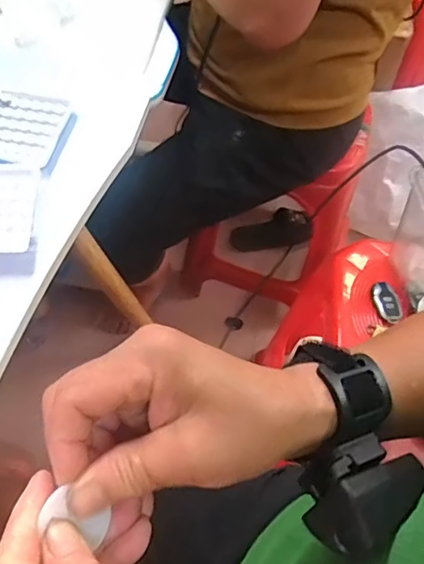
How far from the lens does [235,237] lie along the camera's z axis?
51.97 inches

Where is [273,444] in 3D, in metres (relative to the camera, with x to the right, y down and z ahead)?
(0.026, 0.067, 0.214)

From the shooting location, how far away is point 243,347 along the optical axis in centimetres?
119.6

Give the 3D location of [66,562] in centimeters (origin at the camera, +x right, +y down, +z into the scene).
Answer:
(-5.5, 10.6, 19.1)

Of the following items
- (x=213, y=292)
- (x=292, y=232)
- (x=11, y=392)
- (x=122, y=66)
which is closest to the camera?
(x=122, y=66)

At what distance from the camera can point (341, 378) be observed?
247mm

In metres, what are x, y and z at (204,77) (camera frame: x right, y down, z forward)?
(-0.012, -0.314, 0.808)

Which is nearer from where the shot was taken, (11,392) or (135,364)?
(135,364)

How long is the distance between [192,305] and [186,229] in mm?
361

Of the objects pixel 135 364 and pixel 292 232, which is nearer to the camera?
pixel 135 364

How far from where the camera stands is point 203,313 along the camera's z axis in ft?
3.88

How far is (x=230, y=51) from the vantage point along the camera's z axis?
0.73m

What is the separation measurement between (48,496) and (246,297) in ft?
3.17

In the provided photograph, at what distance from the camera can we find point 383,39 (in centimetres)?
72.6

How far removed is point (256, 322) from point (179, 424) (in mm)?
976

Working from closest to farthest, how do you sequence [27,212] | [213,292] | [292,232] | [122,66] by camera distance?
[27,212], [122,66], [213,292], [292,232]

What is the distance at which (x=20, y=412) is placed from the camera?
3.422 ft

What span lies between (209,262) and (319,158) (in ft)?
1.29

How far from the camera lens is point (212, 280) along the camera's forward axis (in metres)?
1.16

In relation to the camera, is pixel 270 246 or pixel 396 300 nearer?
pixel 396 300

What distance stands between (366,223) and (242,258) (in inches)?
13.00

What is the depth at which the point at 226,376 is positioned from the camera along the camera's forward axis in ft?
0.70

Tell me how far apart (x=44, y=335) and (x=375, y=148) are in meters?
0.83
